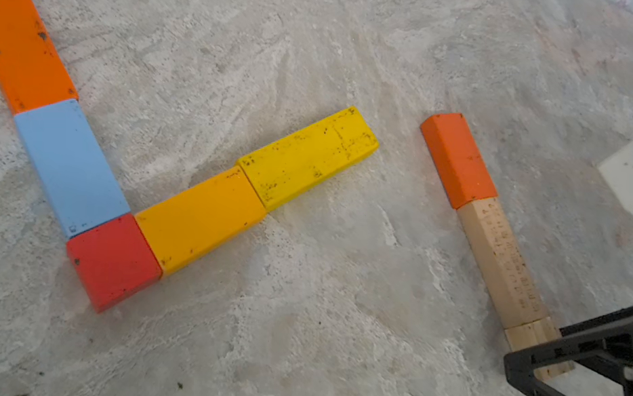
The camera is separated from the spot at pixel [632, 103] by 19 in.
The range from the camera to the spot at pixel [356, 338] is 10 in.
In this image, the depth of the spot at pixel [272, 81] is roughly 11 in.
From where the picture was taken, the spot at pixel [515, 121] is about 15 in away.
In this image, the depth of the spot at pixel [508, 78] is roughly 16 in.
